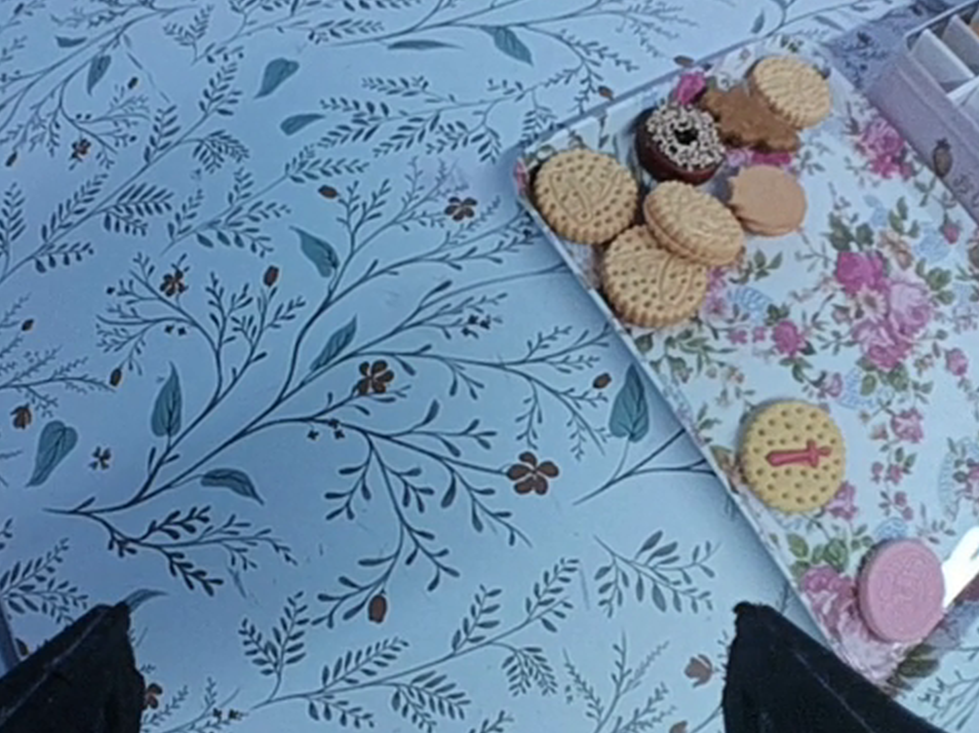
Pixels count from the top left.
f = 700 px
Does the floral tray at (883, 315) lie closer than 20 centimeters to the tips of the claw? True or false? false
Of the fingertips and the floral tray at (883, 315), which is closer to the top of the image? the floral tray at (883, 315)
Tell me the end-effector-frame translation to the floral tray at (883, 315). 21.7 centimeters right, 4.3 centimeters down and 19.5 centimeters forward
